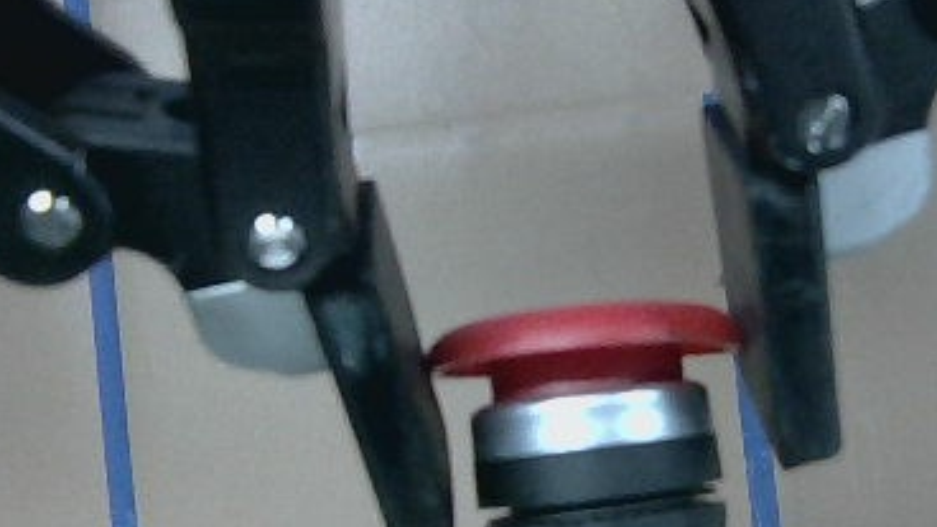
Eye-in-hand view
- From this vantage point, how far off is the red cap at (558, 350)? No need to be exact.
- Estimated at 13 centimeters.
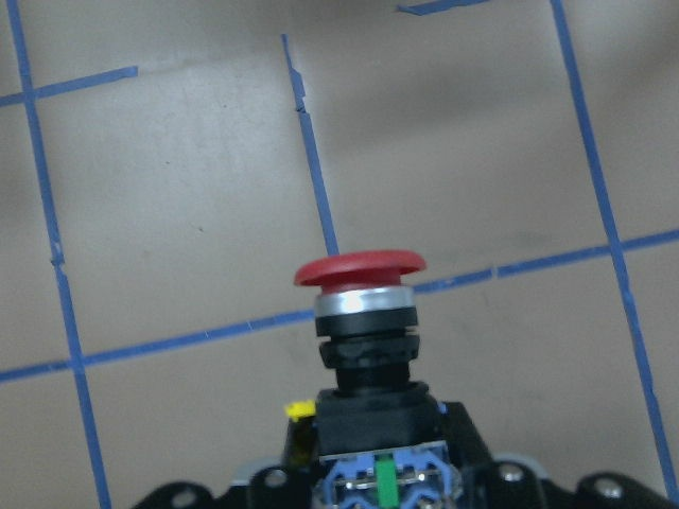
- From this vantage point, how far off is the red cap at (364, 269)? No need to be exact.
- Estimated at 13 centimeters.
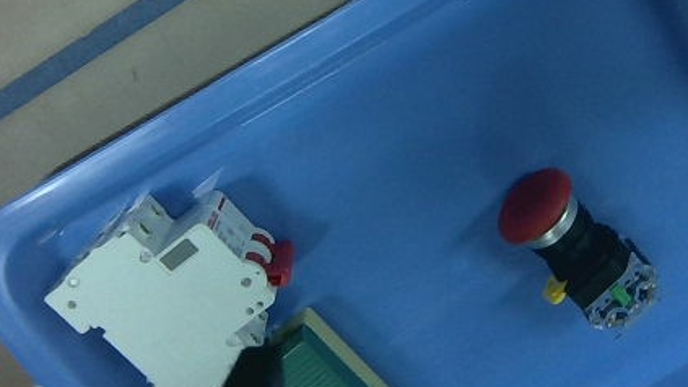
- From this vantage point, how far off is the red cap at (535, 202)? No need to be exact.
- Estimated at 30 centimeters.
